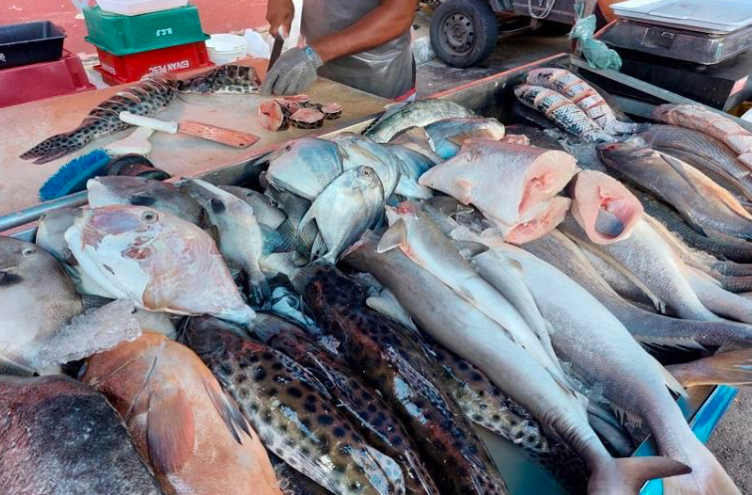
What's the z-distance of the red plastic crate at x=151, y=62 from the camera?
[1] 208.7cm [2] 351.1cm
1
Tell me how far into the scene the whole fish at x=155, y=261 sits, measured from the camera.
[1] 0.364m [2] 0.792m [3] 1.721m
2
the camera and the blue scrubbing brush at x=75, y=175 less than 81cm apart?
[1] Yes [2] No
2
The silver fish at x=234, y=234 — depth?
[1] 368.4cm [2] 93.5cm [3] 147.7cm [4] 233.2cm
2
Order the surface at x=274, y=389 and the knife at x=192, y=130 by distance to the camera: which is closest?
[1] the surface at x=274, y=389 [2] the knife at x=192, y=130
1
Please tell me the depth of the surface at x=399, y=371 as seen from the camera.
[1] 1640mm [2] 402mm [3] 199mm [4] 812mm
4
